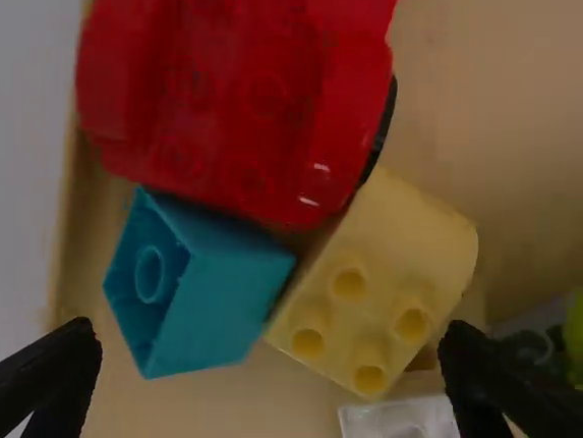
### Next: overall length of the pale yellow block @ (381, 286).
0.051 m

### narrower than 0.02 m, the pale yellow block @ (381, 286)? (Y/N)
N

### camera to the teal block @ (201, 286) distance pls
0.084 m

